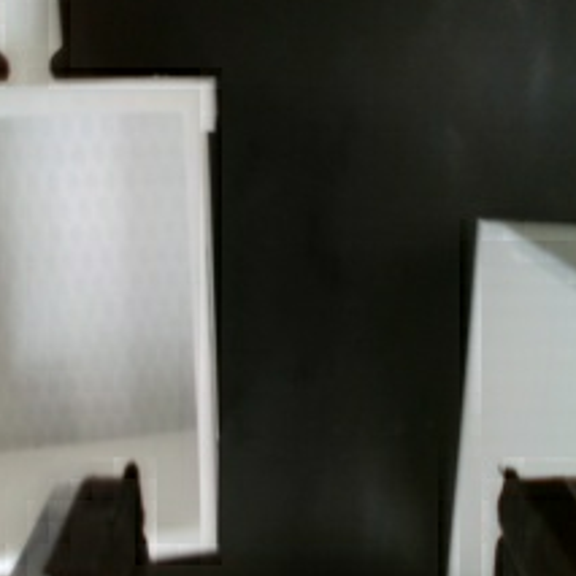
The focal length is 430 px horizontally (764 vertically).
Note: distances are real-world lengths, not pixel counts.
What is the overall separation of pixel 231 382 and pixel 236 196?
0.045 metres

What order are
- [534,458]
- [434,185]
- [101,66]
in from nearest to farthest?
[101,66] < [434,185] < [534,458]

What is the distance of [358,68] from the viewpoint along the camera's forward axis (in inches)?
6.73

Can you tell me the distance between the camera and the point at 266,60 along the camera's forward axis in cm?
16.5

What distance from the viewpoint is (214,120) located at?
166 millimetres

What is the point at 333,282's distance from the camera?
183 mm

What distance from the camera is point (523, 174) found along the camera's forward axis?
18.8 cm

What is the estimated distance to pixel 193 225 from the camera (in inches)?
6.47

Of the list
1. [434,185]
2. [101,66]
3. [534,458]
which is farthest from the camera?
[534,458]

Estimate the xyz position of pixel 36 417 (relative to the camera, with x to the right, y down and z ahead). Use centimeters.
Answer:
(-10.0, 2.9, 17.1)

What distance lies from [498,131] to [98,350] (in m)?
0.174

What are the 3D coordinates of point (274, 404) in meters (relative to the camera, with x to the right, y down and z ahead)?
(-0.006, 0.029, 0.187)

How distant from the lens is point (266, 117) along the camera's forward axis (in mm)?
169

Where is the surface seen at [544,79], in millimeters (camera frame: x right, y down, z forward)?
(111, -50, 183)

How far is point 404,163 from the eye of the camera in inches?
7.06

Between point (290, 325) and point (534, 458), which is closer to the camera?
point (290, 325)

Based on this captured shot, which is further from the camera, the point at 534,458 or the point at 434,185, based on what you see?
the point at 534,458

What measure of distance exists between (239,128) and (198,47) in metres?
0.022

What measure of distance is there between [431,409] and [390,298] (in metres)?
0.038

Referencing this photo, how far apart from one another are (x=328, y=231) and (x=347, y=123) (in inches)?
1.03

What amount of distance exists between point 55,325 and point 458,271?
16.8 centimetres

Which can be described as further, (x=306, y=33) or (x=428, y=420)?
(x=428, y=420)

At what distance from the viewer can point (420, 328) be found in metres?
0.192
